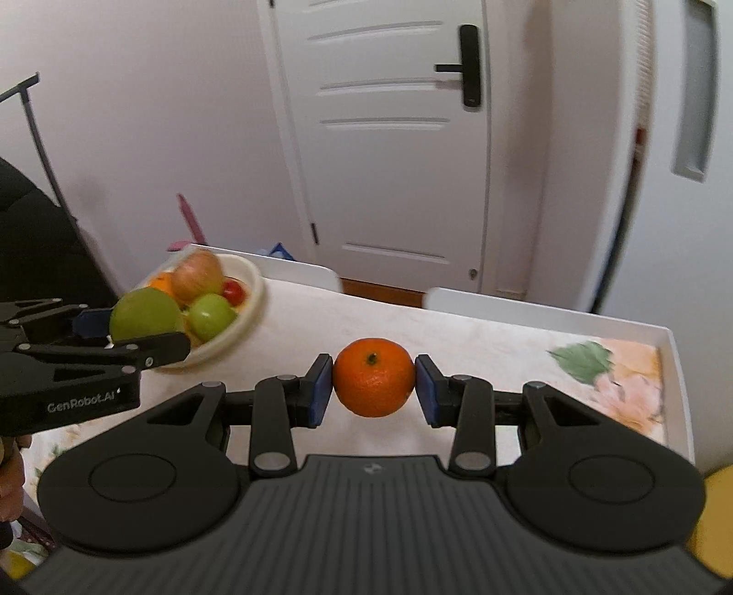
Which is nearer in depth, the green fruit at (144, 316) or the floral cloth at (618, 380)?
The green fruit.
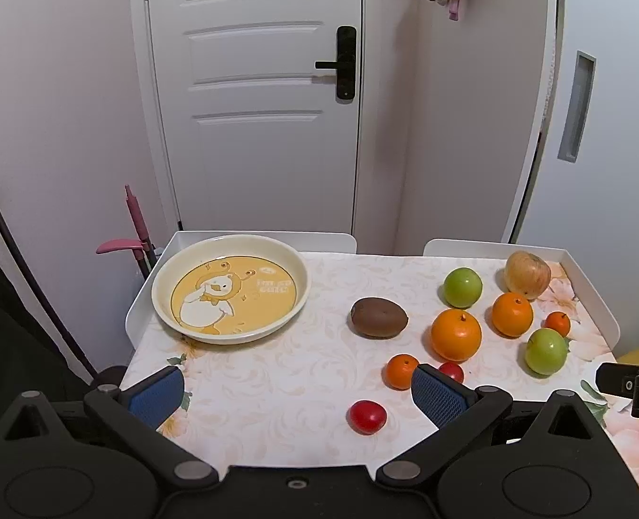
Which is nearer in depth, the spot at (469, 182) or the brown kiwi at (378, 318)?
The brown kiwi at (378, 318).
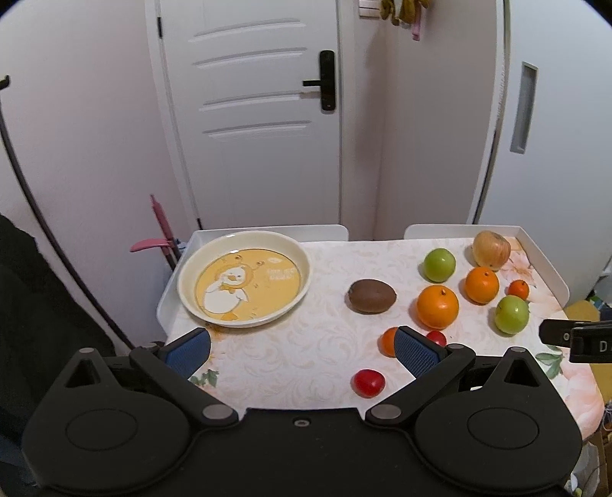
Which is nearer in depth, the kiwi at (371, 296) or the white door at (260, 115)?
The kiwi.
